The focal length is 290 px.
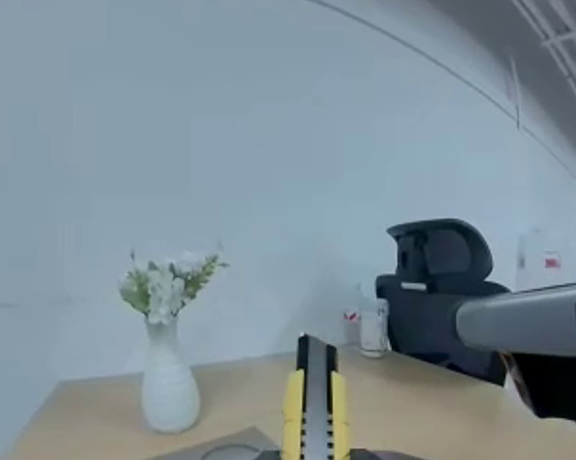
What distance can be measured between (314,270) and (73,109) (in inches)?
34.68

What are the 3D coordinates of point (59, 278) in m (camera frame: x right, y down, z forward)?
(-0.610, 0.094, 0.662)

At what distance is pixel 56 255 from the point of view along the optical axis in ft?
2.19

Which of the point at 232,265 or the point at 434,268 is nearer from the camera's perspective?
the point at 434,268

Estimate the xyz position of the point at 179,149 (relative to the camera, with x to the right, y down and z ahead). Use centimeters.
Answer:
(-31.2, -24.3, 84.2)

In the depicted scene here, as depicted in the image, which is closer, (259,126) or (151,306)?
(151,306)

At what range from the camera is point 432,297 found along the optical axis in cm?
67.9

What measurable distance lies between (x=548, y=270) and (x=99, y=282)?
7.118ft

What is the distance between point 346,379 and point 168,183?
0.72 metres

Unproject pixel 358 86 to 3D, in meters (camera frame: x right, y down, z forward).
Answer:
(0.269, -0.588, 1.142)

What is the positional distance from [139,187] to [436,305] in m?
0.86

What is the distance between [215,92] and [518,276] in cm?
190.7

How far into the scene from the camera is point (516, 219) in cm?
156.9

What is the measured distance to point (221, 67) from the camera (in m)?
0.92

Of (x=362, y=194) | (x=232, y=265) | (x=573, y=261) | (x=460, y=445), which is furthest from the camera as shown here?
(x=573, y=261)

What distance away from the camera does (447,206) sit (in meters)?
1.28

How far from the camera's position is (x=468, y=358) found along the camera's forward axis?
598 mm

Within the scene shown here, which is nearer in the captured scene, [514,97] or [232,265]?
[232,265]

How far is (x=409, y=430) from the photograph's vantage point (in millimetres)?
357

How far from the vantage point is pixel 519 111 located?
5.887 ft

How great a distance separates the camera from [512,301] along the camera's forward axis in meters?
0.11

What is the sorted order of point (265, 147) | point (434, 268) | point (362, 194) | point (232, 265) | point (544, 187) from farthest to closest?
point (544, 187) → point (362, 194) → point (265, 147) → point (232, 265) → point (434, 268)

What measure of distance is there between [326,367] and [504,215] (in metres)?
1.90
